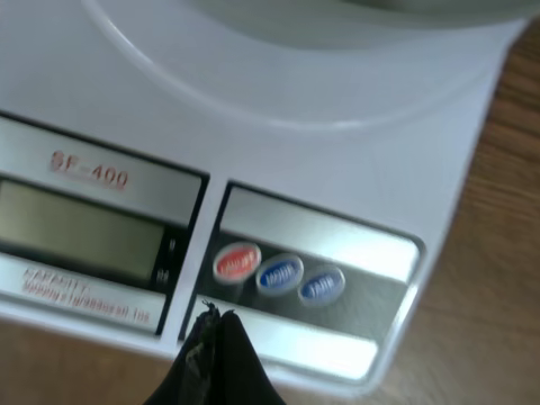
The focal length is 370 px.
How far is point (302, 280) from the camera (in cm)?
11.8
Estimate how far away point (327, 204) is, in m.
0.115
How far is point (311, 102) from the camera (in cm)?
10.5
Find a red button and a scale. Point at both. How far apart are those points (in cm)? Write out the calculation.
Red button: at (239, 262), depth ≈ 11.6 cm
Scale: at (236, 146), depth ≈ 11.0 cm
Difference across the image ≈ 3.6 cm
Depth difference = 11.6 − 11.0 = 0.6 cm
Distance = √(difference across the image² + depth difference²) = √(3.6² + 0.6²) = 3.6 cm
